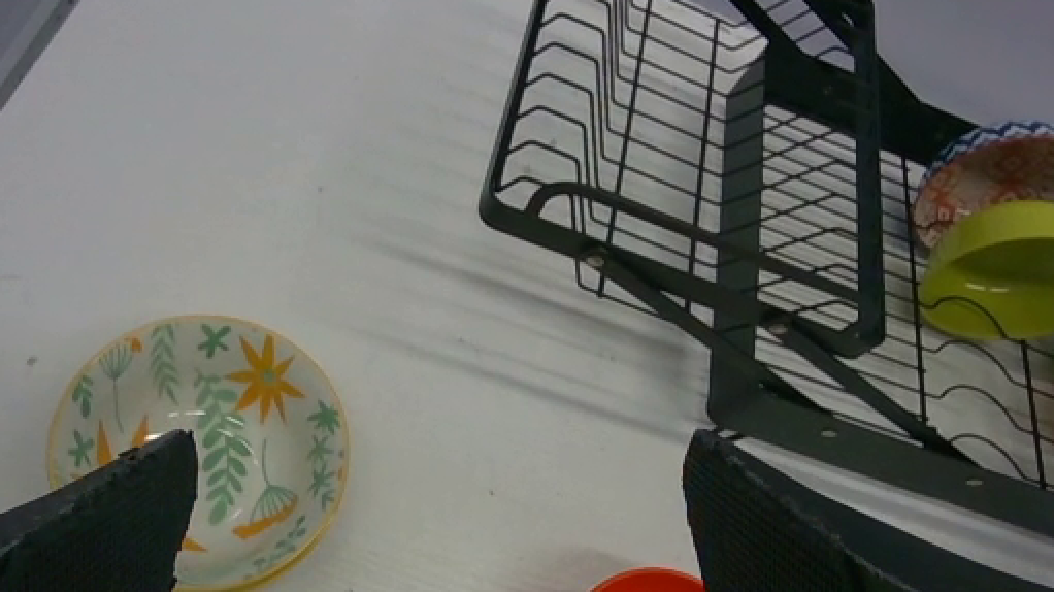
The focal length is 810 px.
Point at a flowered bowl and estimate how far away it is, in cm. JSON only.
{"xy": [229, 380], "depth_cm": 38.0}
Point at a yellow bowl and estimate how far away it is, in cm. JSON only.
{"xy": [1024, 267], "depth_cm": 53.4}
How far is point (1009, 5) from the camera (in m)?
0.607
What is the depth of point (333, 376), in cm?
43.3
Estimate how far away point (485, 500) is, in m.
0.429
